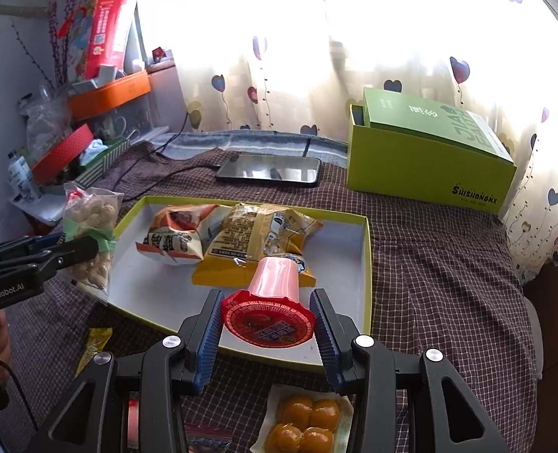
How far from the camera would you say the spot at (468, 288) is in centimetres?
Close to 18.7 cm.
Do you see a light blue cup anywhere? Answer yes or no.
No
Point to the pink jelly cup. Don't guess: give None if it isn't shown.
(272, 299)
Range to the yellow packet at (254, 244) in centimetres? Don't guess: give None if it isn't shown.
Looks like 19.3 cm.
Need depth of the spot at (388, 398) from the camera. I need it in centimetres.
The spot at (388, 398) sits about 4.8 cm away.
